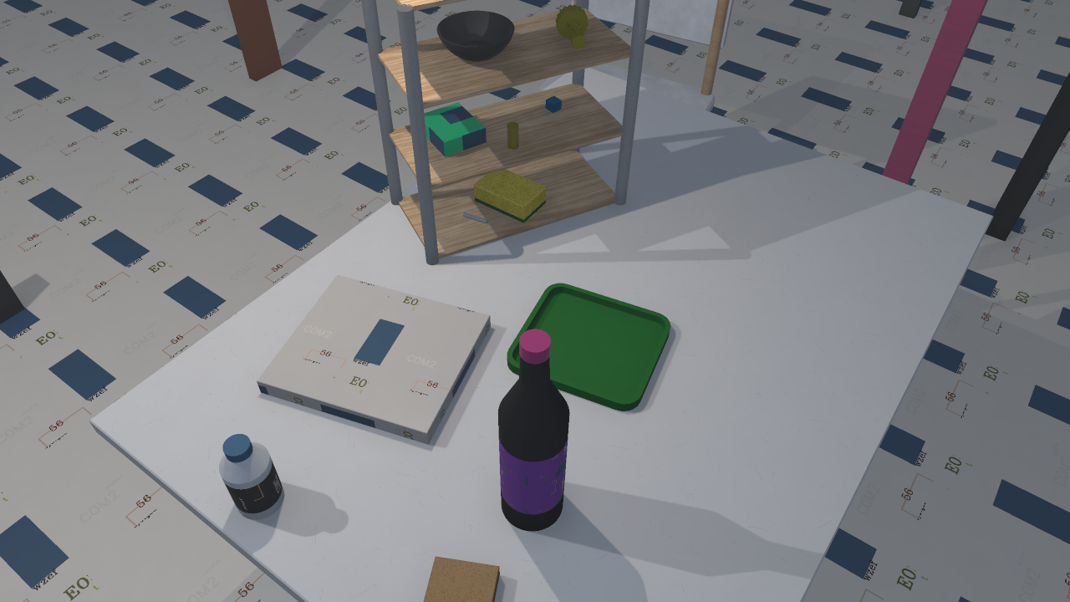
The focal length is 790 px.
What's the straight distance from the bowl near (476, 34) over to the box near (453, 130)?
Straight line: 0.15 m.

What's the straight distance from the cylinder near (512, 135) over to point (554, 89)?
Straight line: 0.20 m.

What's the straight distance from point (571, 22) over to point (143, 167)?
Straight line: 1.96 m.

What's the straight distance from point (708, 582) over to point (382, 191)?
Straight line: 1.89 m.

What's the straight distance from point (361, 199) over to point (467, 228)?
Straight line: 1.27 m.

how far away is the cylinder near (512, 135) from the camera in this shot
The cylinder near (512, 135) sits about 1.23 m away.

